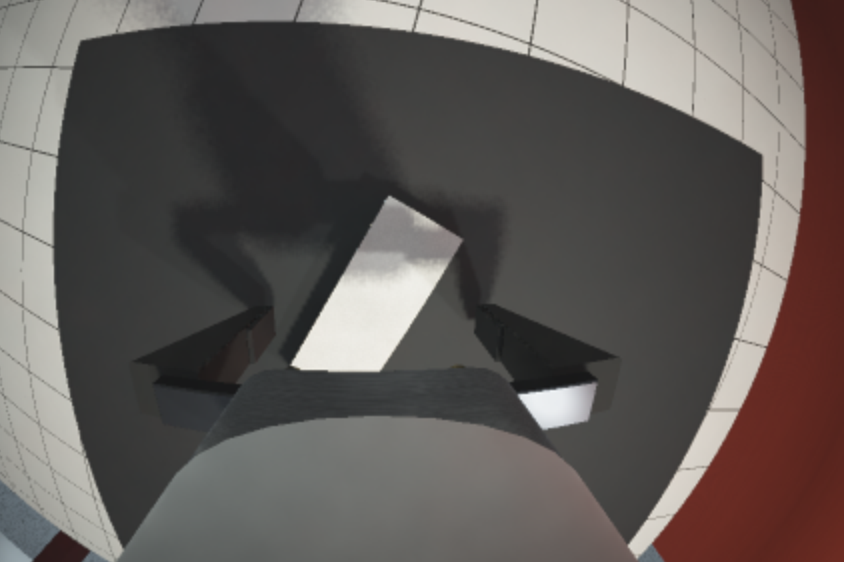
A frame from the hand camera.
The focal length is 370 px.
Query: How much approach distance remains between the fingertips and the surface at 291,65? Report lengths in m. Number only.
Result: 0.008
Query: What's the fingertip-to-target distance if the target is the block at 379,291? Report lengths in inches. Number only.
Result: 0.7
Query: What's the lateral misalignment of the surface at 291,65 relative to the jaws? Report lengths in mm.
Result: 35 left
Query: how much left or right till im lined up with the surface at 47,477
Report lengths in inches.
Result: 11.3 left
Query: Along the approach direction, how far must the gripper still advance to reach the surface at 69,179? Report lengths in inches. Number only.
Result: 0.5
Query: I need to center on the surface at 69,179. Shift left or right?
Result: left
